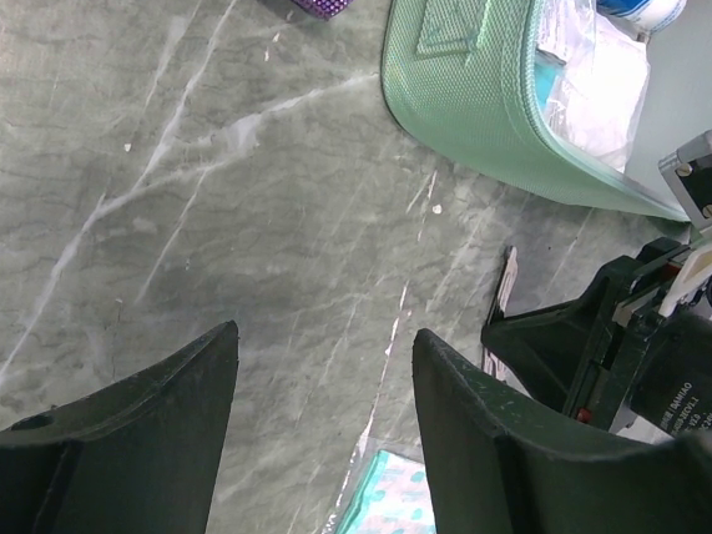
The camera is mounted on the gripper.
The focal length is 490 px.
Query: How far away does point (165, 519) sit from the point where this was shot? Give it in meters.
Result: 0.088
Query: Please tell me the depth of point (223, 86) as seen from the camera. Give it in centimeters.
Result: 19.2
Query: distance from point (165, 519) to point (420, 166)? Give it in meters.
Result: 0.214
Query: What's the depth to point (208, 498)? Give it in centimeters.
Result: 11.8
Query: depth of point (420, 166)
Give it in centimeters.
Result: 26.3
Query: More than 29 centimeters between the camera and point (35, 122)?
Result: No
